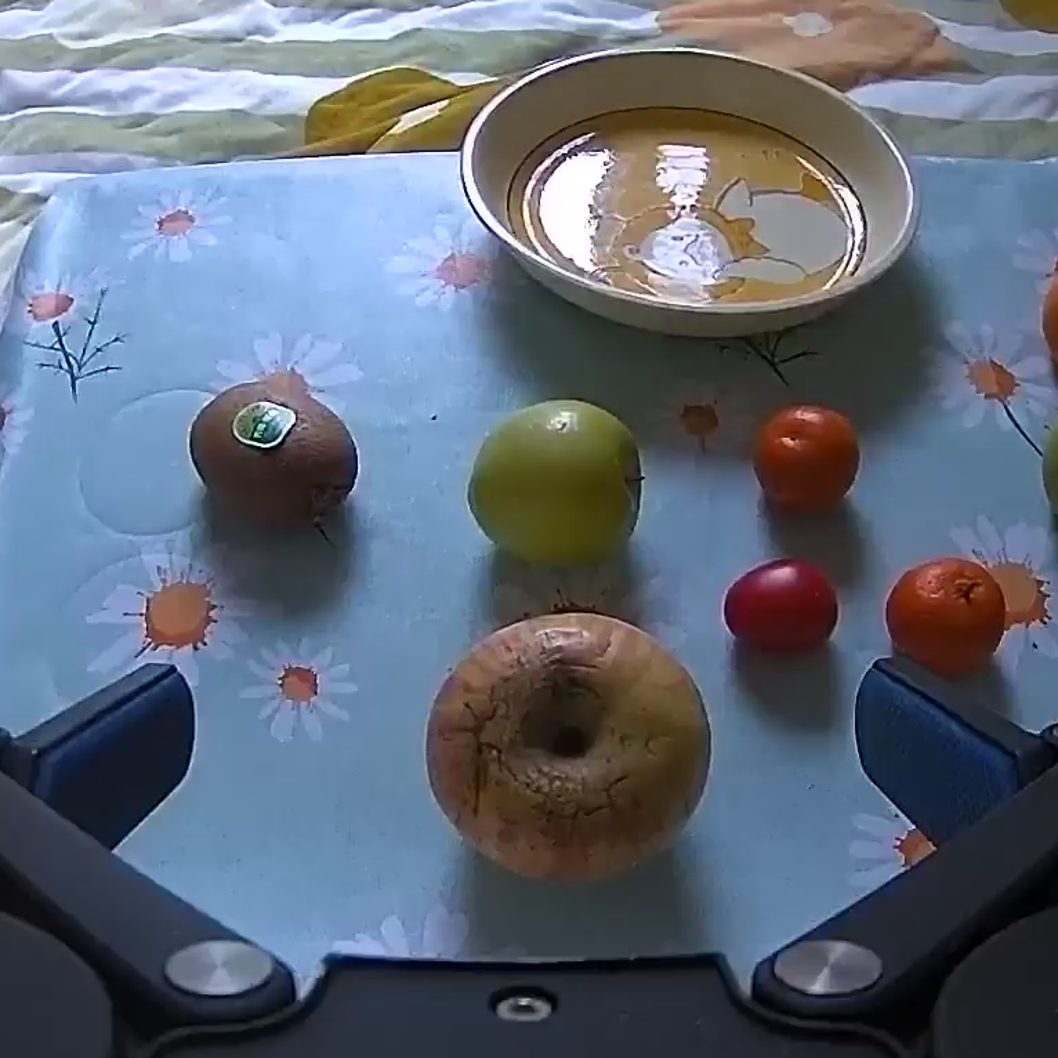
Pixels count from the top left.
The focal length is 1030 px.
Suppose the green apple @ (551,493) stays put and the kiwi is blown toward it. Would the kiwi drift to the right in the photo? -> yes
If a detector's box for the green apple landed squarely on the kiwi, is the box displaced to the right or left of where it belongs? -> left
